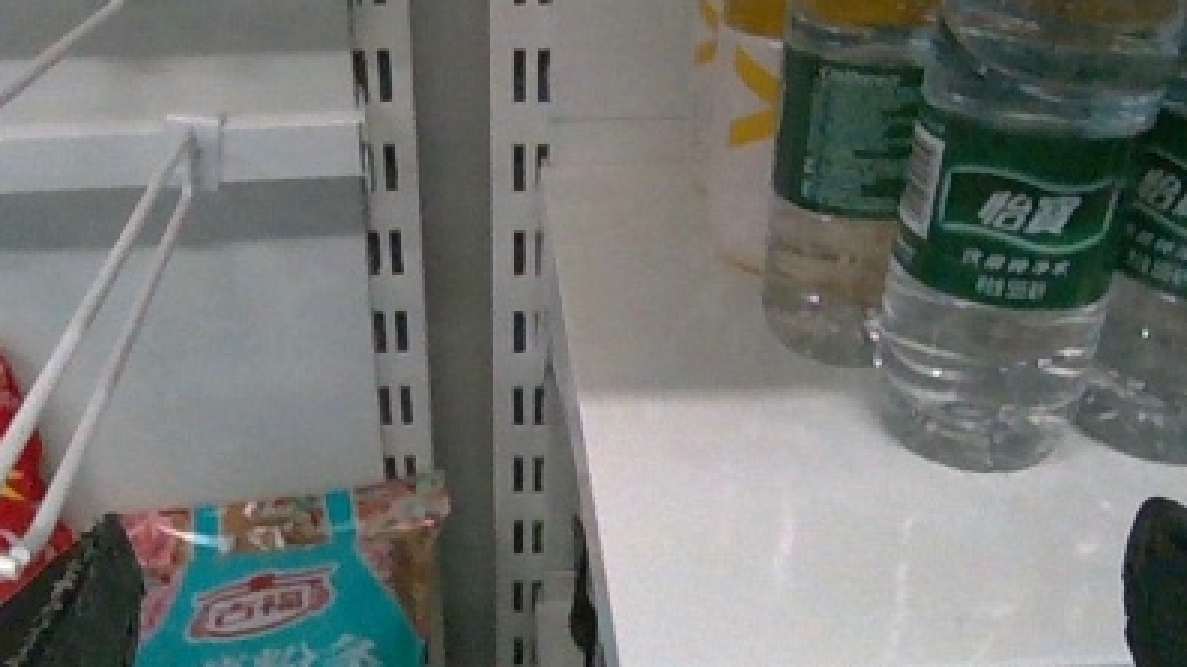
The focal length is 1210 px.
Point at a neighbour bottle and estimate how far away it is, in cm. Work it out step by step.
Location: (1059, 34)
Opposite edges: (936, 40), (1159, 96)
Size in the image = √((1159 − 936)² + (96 − 40)²) = 230 px
Actual size ≈ 6.1 cm
Distance = focal length × actual size ÷ size in the image = 1210 × 6.1 ÷ 230 = 32.1 cm
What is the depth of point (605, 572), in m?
0.352
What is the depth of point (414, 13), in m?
0.580
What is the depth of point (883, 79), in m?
0.384
